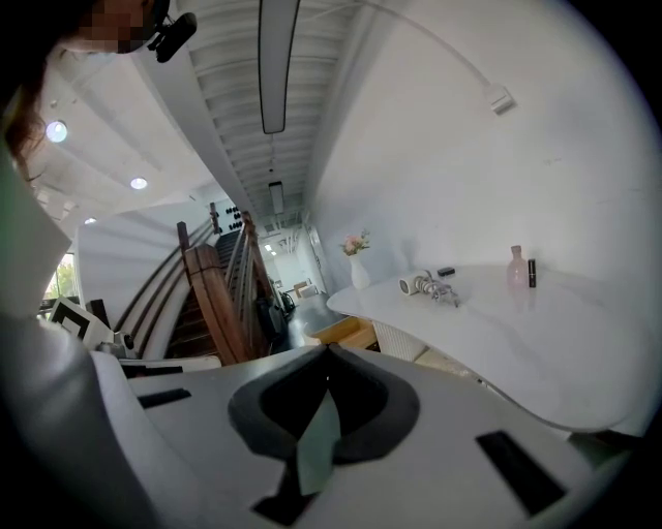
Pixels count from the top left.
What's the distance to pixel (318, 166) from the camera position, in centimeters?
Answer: 191.9 cm
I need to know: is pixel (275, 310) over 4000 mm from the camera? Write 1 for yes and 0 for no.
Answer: 0
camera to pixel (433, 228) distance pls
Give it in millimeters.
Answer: 725 mm
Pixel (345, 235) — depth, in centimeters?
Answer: 183.9 cm
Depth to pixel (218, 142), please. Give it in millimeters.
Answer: 1160 mm
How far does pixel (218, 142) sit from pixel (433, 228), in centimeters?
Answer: 208.8 cm
